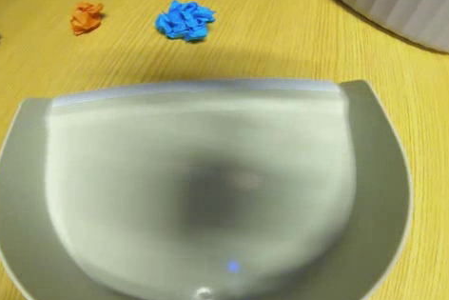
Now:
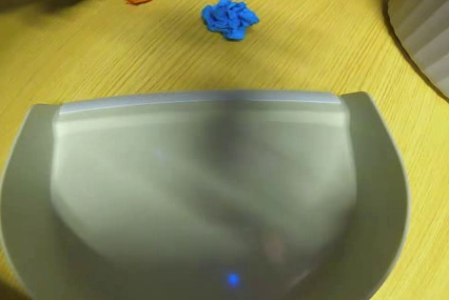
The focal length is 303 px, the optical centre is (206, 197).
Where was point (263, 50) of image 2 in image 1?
[230, 42]
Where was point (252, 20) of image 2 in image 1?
[209, 16]
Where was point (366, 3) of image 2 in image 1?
out of view
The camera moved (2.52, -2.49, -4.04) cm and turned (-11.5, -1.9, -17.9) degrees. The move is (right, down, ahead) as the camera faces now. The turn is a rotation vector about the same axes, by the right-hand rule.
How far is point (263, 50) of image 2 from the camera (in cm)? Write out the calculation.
In image 1: (230, 42)
Lens distortion: too large to triangulate
Depth by eye: about 21.5 cm
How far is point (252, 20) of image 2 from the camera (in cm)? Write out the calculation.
In image 1: (209, 16)
Lens distortion: too large to triangulate
Depth by eye: about 19.9 cm
